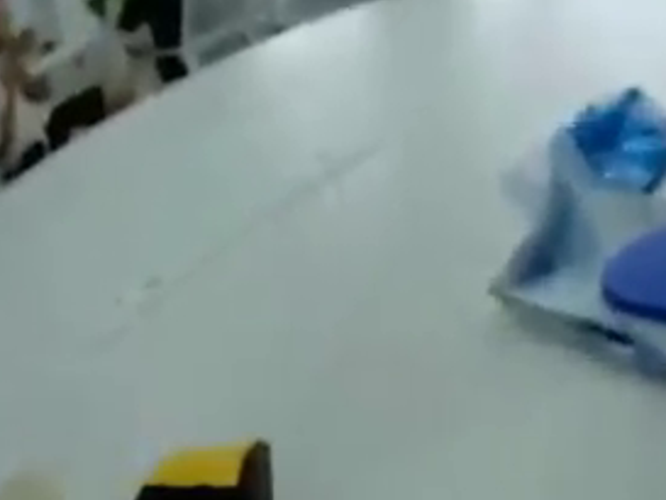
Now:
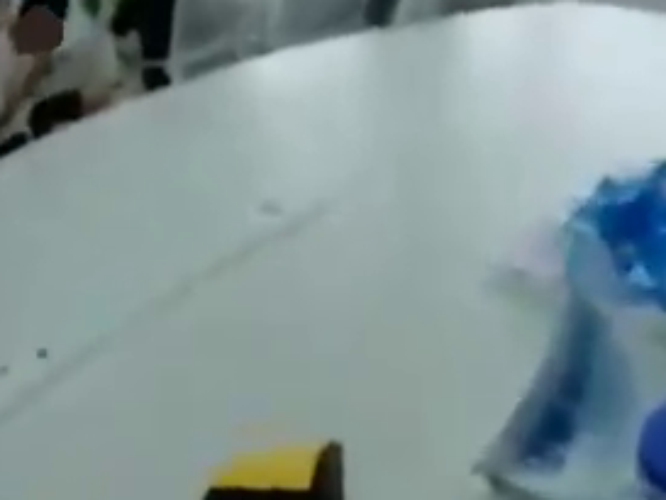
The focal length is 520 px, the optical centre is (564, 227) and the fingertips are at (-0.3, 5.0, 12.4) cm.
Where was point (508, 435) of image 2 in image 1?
[509, 268]
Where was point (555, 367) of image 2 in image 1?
[541, 224]
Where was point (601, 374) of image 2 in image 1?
[575, 231]
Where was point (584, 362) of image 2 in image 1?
[562, 222]
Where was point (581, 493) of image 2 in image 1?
[561, 304]
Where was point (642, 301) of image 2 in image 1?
[609, 187]
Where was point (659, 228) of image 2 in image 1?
[627, 140]
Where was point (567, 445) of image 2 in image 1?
[550, 275]
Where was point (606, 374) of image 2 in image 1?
[578, 231]
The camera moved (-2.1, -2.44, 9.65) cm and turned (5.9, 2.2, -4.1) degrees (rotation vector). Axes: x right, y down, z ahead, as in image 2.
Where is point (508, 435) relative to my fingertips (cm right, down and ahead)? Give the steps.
In image 1: (509, 268)
Lens distortion: too large to triangulate
Depth by eye ≈ 16.3 cm
Right of the camera ≈ -1.9 cm
Down from the camera ≈ 6.9 cm
Offset = (right, down, depth) - fingertips = (-1.9, 6.9, 16.3) - (-0.3, 5.0, 12.4) = (-1.6, 1.9, 3.9) cm
Between the fingers? no
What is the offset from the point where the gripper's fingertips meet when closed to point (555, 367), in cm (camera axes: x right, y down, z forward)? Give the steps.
In image 1: (541, 224)
Lens distortion: small
Corrected for the turn = (541, 224) rotated by (-5.9, -2.2, 4.1) degrees = (519, 275)
Parallax in y = 275 - 367 = -92 px
Pixels from centre = 275 - 227 = 48 px
Depth = (focal length * move down - pixels from centre * move ahead) / parallax = (520 * (-2.44) - 48 * 9.65) / (-92) = (-1268.8 - 463.2) / (-92) = -1732 / (-92) = 18.8 cm
Right of the camera ≈ -0.4 cm
Down from the camera ≈ 5.2 cm
Offset = (right, down, depth) - fingertips = (-0.4, 5.2, 18.8) - (-0.3, 5.0, 12.4) = (-0.1, 0.2, 6.4) cm
Between the fingers? no
